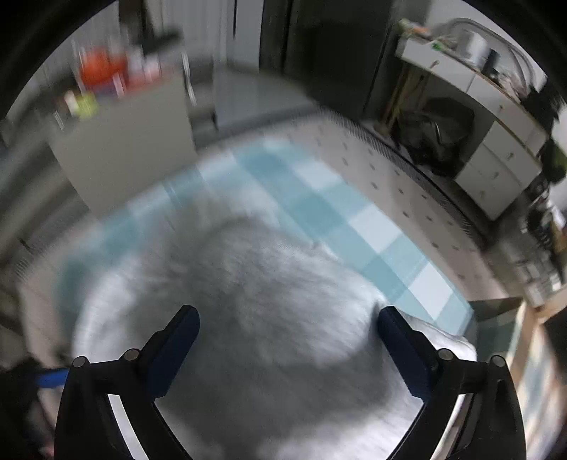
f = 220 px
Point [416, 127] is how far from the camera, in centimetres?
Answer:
104.6 centimetres
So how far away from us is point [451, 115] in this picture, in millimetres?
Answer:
834 millimetres
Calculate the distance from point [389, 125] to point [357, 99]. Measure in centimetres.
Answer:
28.0 centimetres
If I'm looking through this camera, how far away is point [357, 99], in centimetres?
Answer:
114.7 centimetres
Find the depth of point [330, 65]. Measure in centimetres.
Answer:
111.5 centimetres
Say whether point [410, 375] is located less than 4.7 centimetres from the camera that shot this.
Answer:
No
